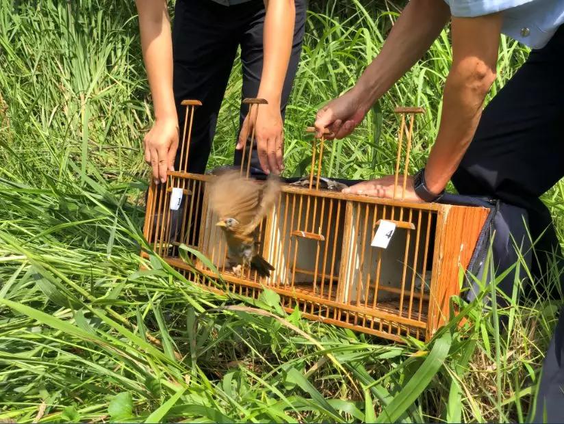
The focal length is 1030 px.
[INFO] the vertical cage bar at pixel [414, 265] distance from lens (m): 2.05
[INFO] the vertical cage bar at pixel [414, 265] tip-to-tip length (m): 0.22
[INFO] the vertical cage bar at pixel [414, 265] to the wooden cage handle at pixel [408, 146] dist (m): 0.24
